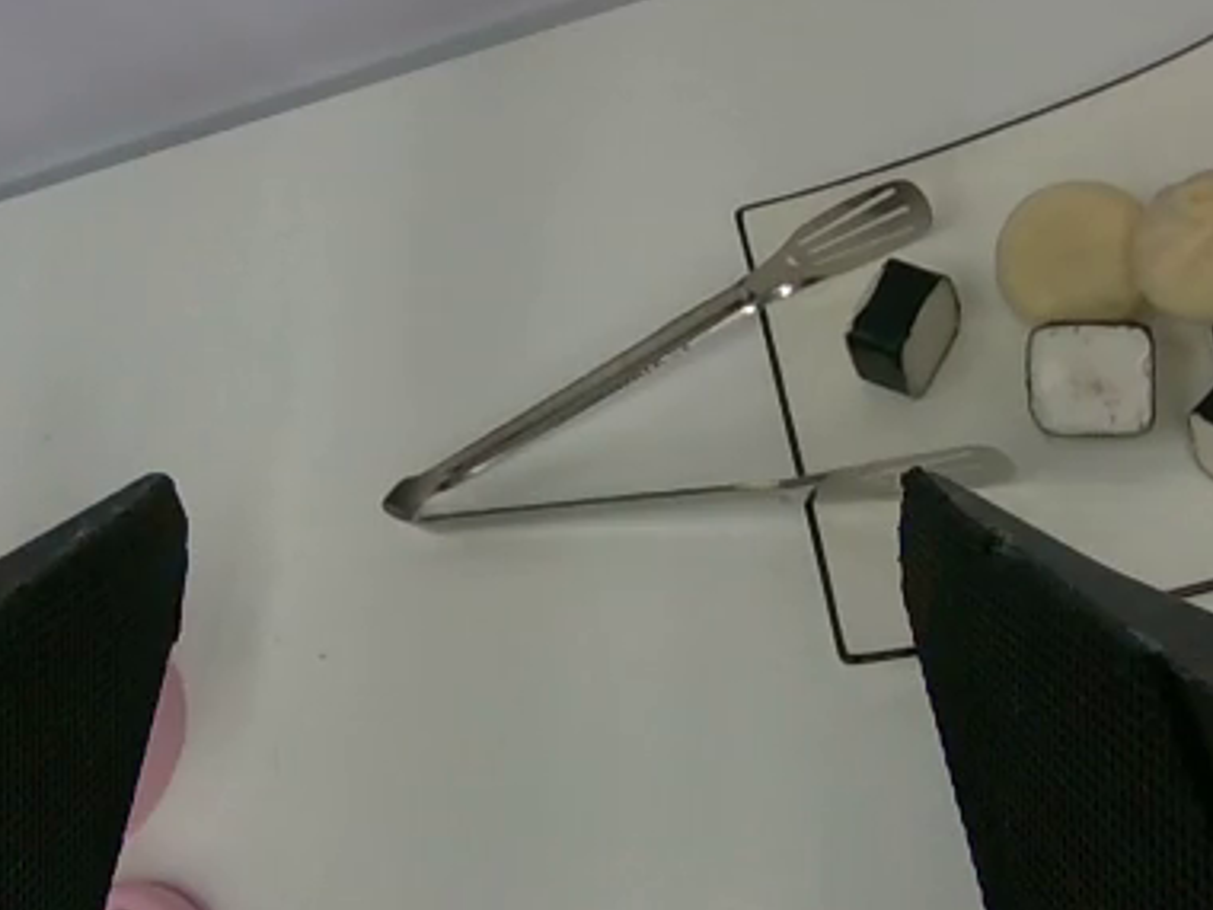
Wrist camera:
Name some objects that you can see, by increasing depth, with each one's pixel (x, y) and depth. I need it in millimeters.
sushi roll: [1080, 378], 449 mm
beige bun: [1064, 253], 468 mm
sushi roll: [904, 330], 470 mm
metal tongs: [863, 228], 549 mm

